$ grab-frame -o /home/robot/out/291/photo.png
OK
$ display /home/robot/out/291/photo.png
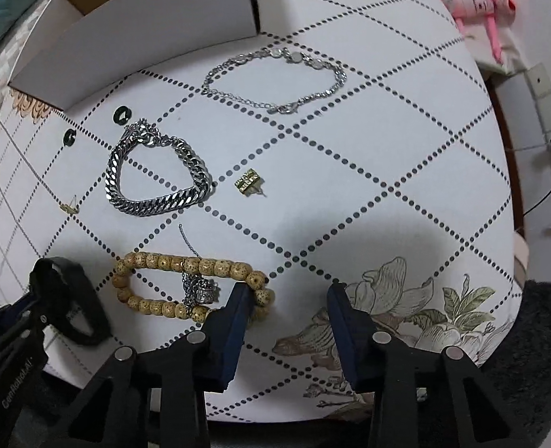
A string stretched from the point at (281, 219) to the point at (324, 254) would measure 28 millimetres.
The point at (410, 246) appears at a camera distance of 122 millimetres.
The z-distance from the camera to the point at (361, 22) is 124 millimetres.
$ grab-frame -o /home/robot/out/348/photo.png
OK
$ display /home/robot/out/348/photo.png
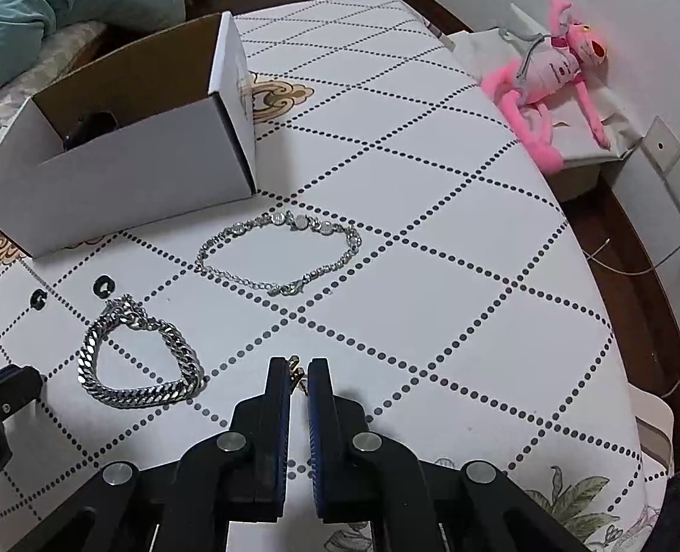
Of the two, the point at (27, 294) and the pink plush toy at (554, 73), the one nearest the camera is the point at (27, 294).
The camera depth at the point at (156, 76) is 220 millimetres.
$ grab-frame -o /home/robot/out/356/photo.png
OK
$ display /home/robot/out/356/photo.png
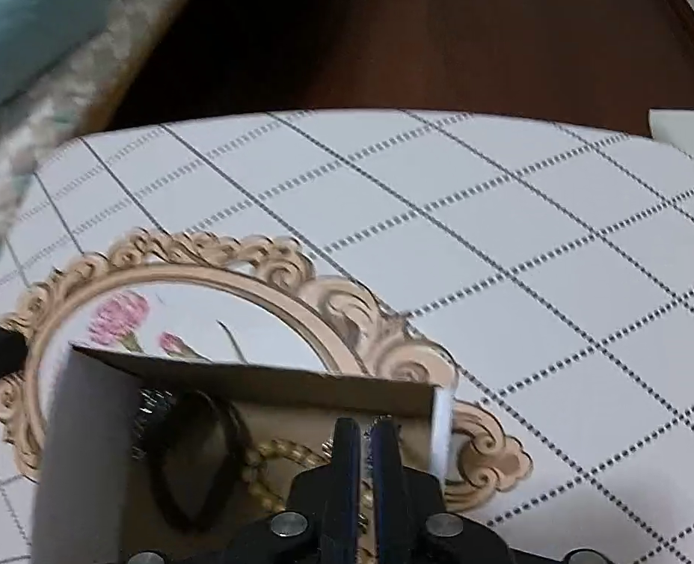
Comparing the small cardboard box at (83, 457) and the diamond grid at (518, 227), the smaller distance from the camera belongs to the small cardboard box.
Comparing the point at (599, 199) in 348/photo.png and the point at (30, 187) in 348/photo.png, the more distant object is the point at (599, 199) in 348/photo.png.
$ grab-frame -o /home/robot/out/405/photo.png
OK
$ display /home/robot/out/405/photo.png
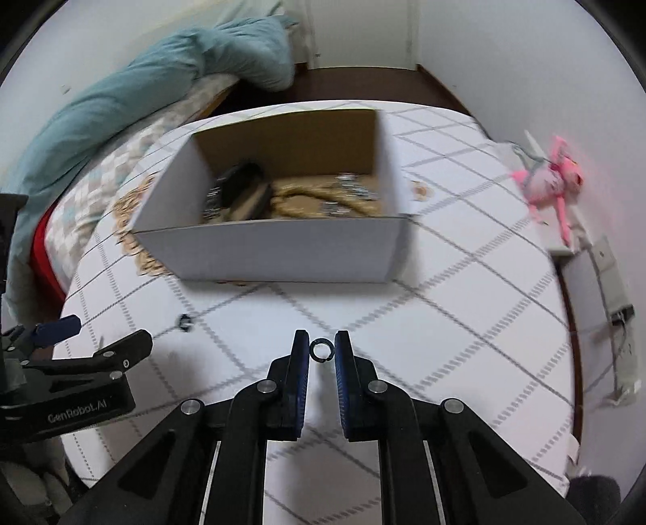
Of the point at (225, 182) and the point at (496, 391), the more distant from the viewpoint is the point at (225, 182).
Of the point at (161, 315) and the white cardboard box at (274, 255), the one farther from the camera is the point at (161, 315).
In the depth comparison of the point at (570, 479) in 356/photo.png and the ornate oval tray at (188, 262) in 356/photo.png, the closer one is the point at (570, 479) in 356/photo.png.
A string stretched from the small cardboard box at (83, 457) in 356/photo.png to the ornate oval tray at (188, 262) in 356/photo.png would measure 138 millimetres.
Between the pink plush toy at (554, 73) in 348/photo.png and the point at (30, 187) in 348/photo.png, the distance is 789 millimetres.
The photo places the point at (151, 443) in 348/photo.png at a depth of 139 millimetres.
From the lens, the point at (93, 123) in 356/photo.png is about 482 millimetres away.
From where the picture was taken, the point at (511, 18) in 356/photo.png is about 981 millimetres away.
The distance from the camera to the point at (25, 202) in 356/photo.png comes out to 358 millimetres.
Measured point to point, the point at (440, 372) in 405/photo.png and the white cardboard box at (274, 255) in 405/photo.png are 129 millimetres apart.
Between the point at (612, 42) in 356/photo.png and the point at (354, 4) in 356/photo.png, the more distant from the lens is the point at (354, 4) in 356/photo.png.
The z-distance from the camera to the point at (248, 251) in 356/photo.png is 279 millimetres.
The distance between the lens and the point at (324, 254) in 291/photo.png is 126 millimetres.
